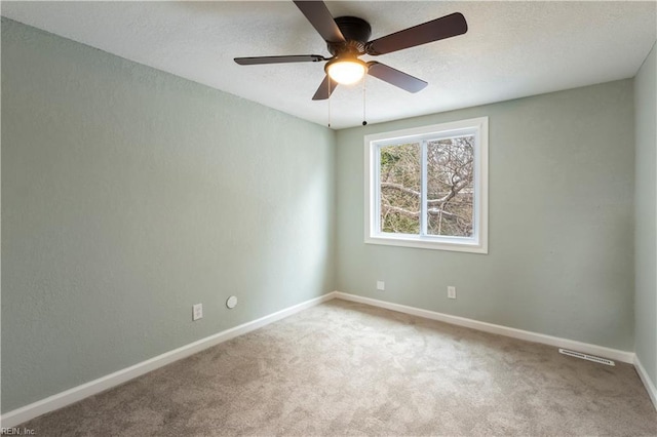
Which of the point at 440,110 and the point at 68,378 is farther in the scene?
the point at 440,110

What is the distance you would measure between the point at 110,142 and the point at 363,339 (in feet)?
8.43

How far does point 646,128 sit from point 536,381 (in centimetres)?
191

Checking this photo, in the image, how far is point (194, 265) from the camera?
2.71 m

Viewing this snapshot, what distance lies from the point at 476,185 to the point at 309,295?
7.41 ft

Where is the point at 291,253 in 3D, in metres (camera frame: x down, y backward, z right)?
(0.40, -3.65, -0.43)

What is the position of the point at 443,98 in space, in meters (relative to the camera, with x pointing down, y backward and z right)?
(-1.11, -2.99, 1.08)

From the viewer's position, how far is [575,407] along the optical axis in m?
1.97

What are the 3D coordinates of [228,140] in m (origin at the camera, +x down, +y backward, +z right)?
(-0.72, -2.95, -0.92)

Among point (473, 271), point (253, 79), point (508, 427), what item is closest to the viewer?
point (508, 427)

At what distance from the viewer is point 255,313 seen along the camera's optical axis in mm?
3244

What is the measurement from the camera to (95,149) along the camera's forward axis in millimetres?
2121

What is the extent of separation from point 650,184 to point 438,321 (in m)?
2.10

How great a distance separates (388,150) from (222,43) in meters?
2.45

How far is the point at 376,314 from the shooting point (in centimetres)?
365

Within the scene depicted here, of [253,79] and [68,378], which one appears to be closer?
[68,378]

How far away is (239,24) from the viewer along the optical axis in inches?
70.7

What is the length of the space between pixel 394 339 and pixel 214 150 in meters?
2.37

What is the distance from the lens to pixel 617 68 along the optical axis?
232 cm

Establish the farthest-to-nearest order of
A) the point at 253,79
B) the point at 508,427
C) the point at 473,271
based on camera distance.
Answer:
1. the point at 473,271
2. the point at 253,79
3. the point at 508,427

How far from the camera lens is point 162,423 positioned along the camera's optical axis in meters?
1.85

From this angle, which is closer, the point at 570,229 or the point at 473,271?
the point at 570,229

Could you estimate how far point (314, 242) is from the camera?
13.0 ft
